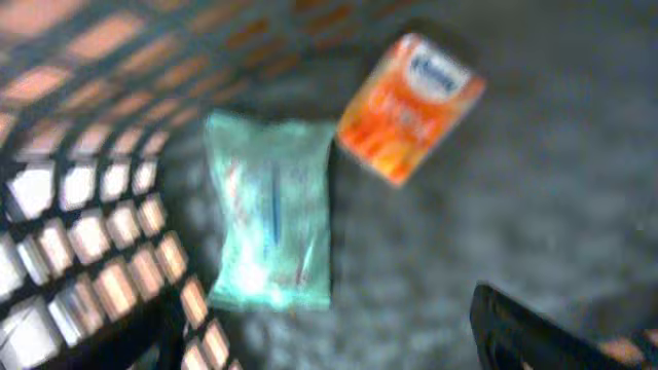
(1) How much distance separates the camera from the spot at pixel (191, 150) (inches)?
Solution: approx. 9.2 inches
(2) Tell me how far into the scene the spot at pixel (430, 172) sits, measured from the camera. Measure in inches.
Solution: approx. 8.5 inches
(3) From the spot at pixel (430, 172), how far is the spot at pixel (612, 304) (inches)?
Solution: approx. 5.5 inches
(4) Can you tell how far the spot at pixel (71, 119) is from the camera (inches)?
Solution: approx. 6.1 inches
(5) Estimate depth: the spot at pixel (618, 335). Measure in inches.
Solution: approx. 8.0 inches
